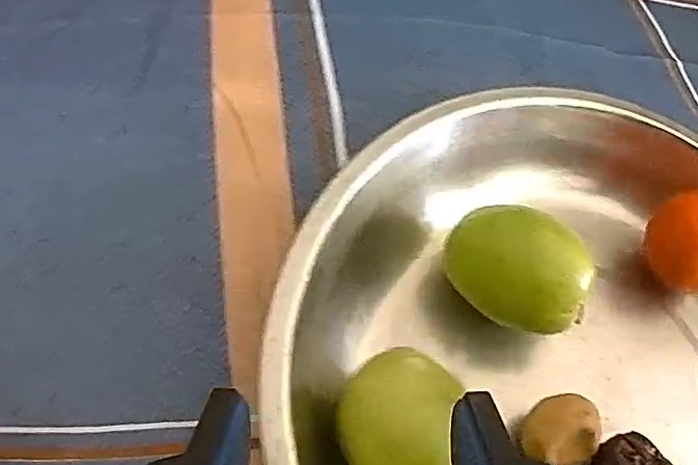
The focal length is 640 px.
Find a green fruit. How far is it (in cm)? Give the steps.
Pixel: (514, 263)
Edges: (445, 245), (589, 288)
Size in pixels = √((589 - 445)² + (288 - 245)²) = 150 px
Real size ≈ 4.9 cm
Distance from the camera = focal length · real size / size in pixels = 640 · 4.9 / 150 = 20.9 cm
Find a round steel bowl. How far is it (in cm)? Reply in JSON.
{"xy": [364, 286], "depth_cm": 20.3}
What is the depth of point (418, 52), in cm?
26.8
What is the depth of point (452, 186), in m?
0.22
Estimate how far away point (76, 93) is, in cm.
23.1
